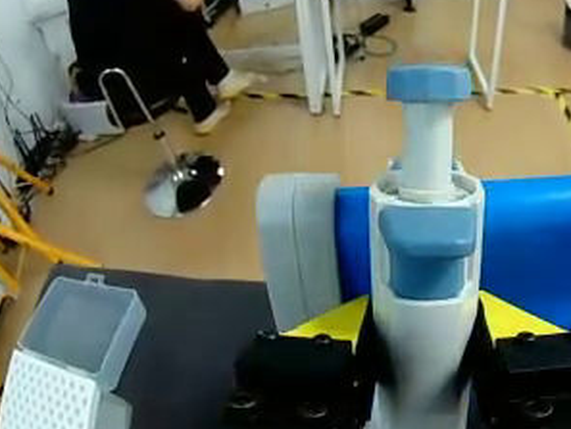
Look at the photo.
Answer this for the image: the spot at pixel 364,118 closer to the camera than the spot at pixel 172,379? (yes/no)
Answer: no
i need the depth for the spot at pixel 333,106
[cm] A rough figure will do. Number only.
Answer: 179
Distance of the spot at pixel 227,74 relative to the spot at pixel 172,379, in cm? A rough figure will do. Number only.
Answer: 165
